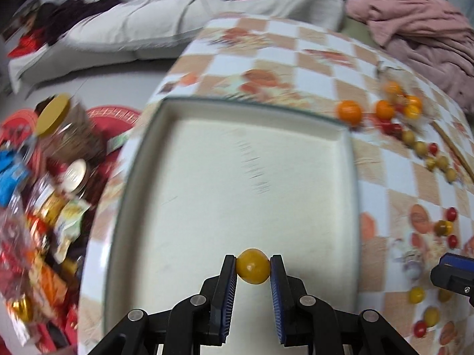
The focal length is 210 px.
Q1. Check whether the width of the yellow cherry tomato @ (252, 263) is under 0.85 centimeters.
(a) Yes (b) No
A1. (b)

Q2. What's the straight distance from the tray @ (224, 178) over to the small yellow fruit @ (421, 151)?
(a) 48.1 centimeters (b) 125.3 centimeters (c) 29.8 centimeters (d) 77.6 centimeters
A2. (c)

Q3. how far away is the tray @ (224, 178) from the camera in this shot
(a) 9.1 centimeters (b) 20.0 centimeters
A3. (b)

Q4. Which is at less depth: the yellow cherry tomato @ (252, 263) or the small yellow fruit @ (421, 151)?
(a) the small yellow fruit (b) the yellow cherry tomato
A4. (b)

